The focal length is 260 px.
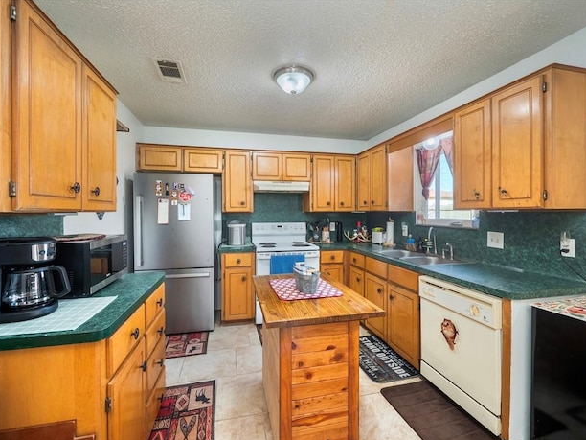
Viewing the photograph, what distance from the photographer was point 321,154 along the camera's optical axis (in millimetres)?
3661

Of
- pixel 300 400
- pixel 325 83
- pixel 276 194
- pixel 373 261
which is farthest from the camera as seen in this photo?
pixel 276 194

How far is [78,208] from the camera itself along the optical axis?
4.27 feet

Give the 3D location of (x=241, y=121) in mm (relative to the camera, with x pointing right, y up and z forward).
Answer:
(-626, 1205, 3157)

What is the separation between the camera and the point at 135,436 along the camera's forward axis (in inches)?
49.4

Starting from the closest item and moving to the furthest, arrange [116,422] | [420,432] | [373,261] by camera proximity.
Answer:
[116,422]
[420,432]
[373,261]

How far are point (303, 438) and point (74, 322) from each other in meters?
1.19

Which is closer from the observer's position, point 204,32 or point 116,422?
point 116,422

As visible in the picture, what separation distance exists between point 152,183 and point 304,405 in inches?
102

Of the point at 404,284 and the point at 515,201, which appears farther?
the point at 404,284

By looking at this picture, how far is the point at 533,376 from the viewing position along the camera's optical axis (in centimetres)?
142

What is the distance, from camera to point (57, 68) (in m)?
1.15

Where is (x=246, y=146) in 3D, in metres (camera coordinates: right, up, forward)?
(-0.65, 1.04, 3.63)

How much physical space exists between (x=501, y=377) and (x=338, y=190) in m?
2.66

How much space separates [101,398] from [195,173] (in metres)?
2.73

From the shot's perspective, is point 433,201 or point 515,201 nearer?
point 515,201

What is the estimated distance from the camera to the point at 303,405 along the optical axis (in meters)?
1.31

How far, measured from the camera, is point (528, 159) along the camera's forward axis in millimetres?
1586

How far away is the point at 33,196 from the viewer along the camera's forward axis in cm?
102

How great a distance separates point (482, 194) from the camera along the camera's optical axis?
187 cm

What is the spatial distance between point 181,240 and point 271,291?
5.76ft

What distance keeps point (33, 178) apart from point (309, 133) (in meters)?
3.17

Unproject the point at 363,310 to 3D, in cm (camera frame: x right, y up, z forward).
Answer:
(36, -46, 132)
